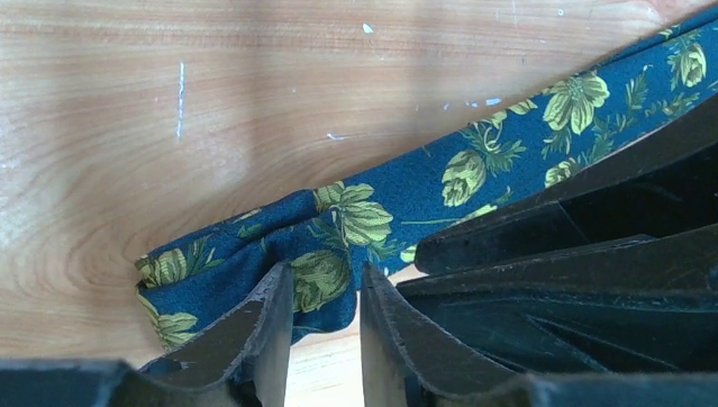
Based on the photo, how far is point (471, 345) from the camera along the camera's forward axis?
0.404ft

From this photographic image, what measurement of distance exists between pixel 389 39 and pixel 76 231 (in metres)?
0.124

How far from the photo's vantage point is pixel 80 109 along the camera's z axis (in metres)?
0.132

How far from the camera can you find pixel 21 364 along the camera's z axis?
3.3cm

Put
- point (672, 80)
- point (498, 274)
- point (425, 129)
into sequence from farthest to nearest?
point (672, 80) → point (425, 129) → point (498, 274)

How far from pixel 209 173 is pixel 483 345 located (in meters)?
0.097

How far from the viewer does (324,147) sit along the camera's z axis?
0.575ft

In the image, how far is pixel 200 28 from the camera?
0.145 m

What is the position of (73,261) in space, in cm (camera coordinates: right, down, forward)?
(-8.5, 1.7, 13.8)

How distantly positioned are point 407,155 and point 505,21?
0.247ft

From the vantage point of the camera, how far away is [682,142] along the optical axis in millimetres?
110

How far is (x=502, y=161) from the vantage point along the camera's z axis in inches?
8.06

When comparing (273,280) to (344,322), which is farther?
(344,322)

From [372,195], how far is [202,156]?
0.061 m

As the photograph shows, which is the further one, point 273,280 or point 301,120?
point 301,120

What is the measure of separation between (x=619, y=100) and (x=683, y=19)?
3.12 inches

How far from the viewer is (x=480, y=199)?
202 mm

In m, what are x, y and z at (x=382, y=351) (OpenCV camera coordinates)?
(0.004, 0.028, 0.091)

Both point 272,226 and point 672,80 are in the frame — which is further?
point 672,80

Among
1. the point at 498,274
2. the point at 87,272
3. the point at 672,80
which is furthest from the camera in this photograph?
the point at 672,80

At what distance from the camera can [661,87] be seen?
26.3 cm

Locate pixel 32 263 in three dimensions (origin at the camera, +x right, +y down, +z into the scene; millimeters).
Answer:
(-94, 17, 133)

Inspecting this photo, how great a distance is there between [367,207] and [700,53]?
0.226m
